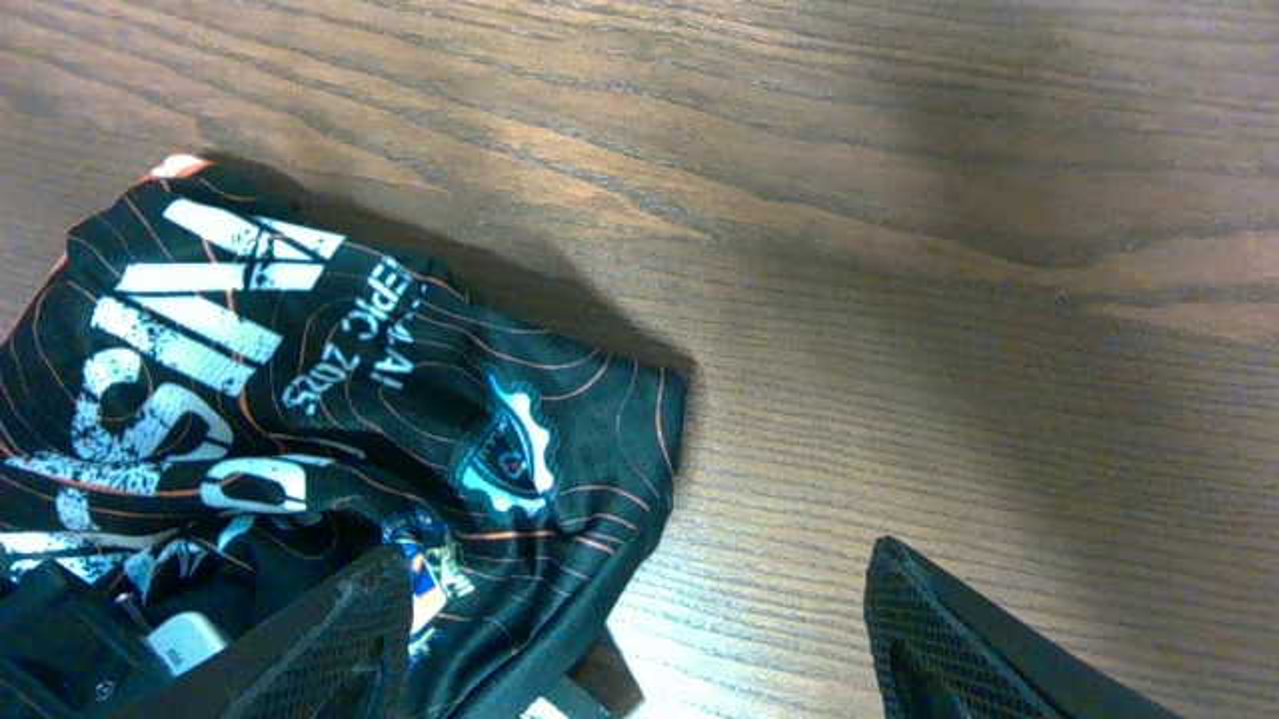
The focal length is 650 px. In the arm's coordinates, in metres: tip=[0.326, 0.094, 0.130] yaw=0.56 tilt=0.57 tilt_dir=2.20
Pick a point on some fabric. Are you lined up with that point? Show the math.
Fabric: pixel (276, 410)
Where the gripper would land: (649, 517)
Error right in the image: about -0.121 m
Error up in the image: about 0.032 m
Image right, in the arm's axes = (cos(yaw), sin(yaw)) = (cos(0.56), sin(0.56)) = (0.847, 0.531)
Image up, in the arm's axes = (-sin(yaw), cos(yaw)) = (-0.531, 0.847)
Move = error right * image right + error up * image up = -0.121 * (0.847, 0.531) + 0.032 * (-0.531, 0.847) = (-0.119, -0.037) m
Target = tip + move = (0.326, 0.094) + (-0.119, -0.037) = (0.207, 0.057) m
Length of the move = sqrt((-0.119)^2 + (-0.037)^2) = 0.125 m
Lined up (within 0.02 m)? 0.125 >= 0.02, so no
